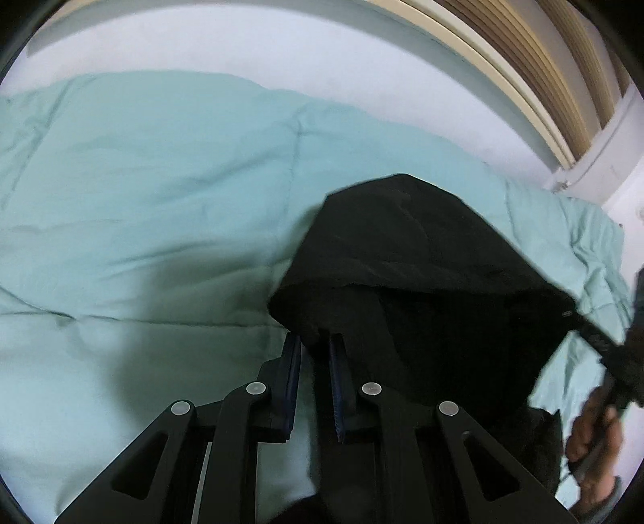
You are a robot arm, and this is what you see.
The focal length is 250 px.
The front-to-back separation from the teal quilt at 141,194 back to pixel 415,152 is 124 mm.
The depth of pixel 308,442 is 128 mm.
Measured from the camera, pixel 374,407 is 70 mm away.
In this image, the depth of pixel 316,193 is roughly 209 mm.
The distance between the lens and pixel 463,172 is 301 mm.
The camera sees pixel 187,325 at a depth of 141 mm.
